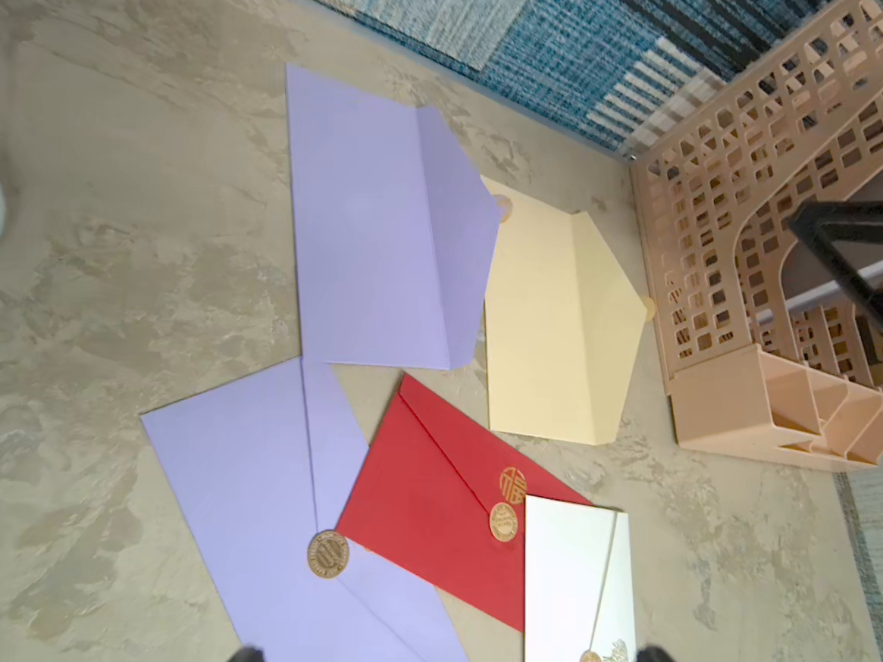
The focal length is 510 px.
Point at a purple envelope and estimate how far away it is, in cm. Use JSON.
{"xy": [396, 215], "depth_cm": 38.8}
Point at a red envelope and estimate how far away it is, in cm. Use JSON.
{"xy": [442, 480], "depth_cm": 34.4}
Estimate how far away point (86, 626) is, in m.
0.23
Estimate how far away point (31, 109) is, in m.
0.28
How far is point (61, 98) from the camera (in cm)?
28.6
